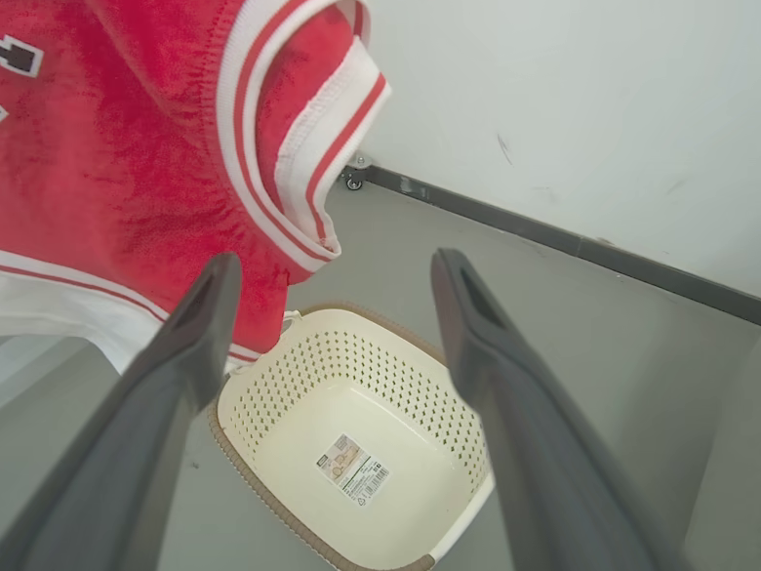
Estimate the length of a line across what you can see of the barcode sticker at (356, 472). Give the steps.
Actual size ≈ 8.7 cm
Opposite edges: (328, 449), (378, 491)
Apparent size = √((378 − 328)² + (491 − 449)²) = 65 px
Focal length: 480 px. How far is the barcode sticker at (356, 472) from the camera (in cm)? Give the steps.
Depth = focal length × actual size / apparent size = 480 × 8.7 / 65 = 64.2 cm
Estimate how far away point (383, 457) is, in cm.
67.1
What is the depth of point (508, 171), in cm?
90.7
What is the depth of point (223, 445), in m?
0.54
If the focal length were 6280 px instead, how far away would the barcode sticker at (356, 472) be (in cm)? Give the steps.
Depth = focal length × actual size / apparent size = 6280 × 8.7 / 65 = 840.6 cm
